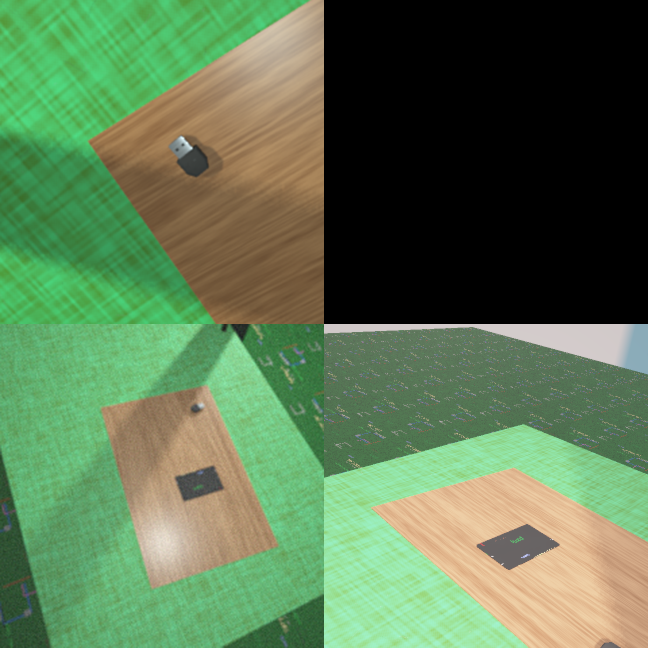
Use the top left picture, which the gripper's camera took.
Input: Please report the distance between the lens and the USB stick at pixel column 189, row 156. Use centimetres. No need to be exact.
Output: 37 centimetres
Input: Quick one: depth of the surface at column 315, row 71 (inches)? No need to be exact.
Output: 14 inches
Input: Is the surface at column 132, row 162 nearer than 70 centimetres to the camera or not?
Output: yes
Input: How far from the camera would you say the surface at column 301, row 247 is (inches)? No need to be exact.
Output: 15 inches
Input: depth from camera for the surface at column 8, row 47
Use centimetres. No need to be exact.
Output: 37 centimetres
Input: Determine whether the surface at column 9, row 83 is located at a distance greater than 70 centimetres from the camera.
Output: no
